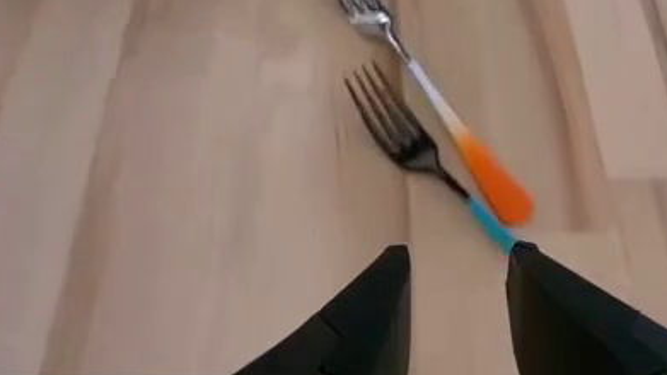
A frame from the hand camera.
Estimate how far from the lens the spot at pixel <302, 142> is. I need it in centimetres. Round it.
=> 26 cm
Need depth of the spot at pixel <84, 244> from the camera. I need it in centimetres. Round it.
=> 24 cm
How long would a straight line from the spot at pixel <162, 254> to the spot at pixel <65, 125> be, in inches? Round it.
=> 3 in
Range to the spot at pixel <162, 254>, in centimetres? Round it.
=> 24 cm
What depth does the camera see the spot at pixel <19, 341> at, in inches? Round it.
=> 9 in
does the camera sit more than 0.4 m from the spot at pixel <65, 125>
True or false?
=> false
